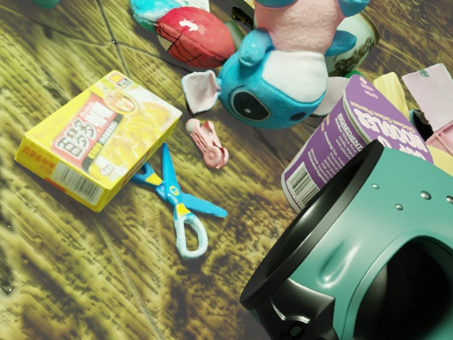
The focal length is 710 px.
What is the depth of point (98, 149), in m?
0.56
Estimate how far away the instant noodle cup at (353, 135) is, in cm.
73.7
